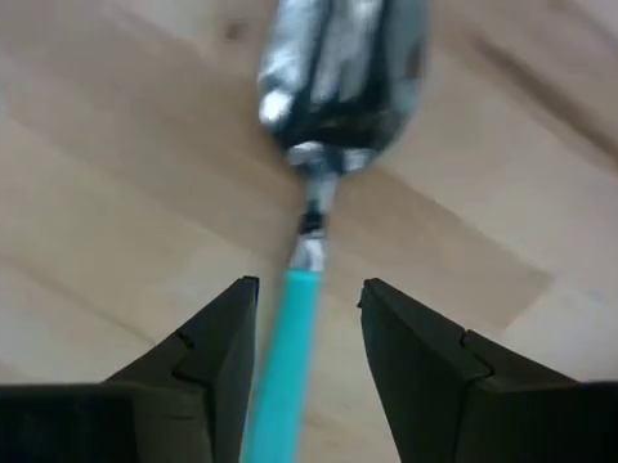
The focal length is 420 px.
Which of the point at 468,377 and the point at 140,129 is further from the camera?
the point at 140,129

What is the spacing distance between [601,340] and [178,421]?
0.16 meters

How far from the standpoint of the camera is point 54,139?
11.5 centimetres

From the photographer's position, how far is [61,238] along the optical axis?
0.417 ft

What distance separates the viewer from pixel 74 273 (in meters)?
0.13

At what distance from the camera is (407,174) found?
125 millimetres

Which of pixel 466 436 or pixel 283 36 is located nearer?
pixel 466 436

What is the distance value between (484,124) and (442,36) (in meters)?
0.03

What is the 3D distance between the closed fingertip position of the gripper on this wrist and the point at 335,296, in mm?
32

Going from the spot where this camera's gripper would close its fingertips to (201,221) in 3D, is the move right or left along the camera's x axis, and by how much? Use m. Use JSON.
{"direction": "left", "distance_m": 0.035}

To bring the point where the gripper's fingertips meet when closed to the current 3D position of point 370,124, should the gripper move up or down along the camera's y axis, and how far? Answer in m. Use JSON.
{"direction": "up", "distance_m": 0.047}

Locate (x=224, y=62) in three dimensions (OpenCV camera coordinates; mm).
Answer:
(-22, -45, 109)

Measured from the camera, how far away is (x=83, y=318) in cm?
14.0

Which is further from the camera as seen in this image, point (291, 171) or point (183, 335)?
point (291, 171)

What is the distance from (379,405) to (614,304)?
0.09 metres

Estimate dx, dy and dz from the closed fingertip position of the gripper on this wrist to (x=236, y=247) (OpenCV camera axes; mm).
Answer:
(-25, -14, 22)

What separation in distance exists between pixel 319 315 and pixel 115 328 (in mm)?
72

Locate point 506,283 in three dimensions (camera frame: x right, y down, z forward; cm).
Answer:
(6.4, 1.7, 14.2)

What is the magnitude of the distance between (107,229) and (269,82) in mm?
68

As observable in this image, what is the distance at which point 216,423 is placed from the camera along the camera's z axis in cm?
6.1

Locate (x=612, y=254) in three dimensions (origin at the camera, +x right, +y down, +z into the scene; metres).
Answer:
(0.096, 0.007, 0.139)

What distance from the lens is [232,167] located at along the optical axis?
0.12 meters

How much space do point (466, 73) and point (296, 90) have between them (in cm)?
4.6

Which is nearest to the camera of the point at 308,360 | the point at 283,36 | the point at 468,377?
the point at 468,377

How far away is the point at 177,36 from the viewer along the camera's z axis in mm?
106

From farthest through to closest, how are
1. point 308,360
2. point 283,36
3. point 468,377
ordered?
1. point 308,360
2. point 283,36
3. point 468,377

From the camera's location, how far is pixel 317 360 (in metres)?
0.15
